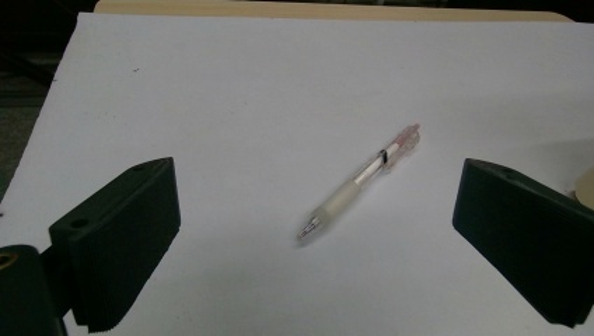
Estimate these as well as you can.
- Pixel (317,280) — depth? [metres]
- 0.167 m.
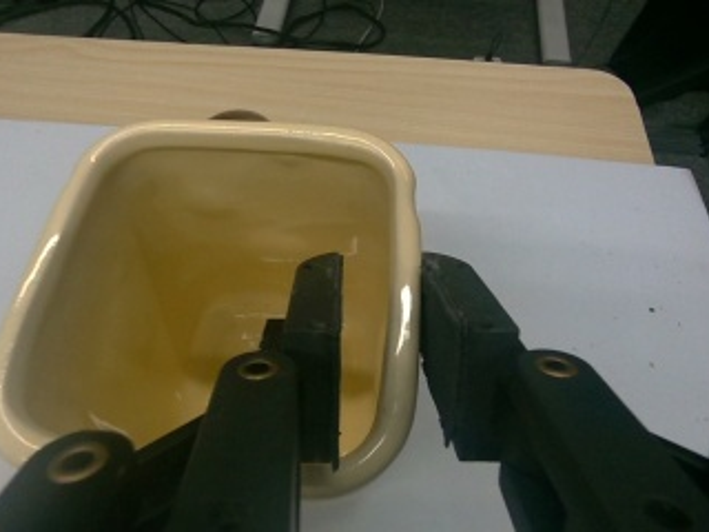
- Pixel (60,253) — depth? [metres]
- 0.099 m.
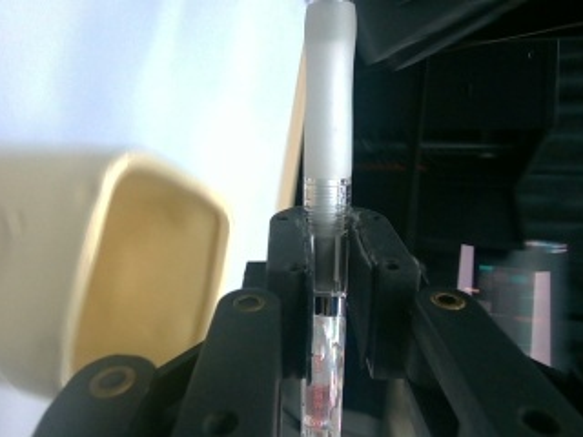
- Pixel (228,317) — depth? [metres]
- 0.068 m.
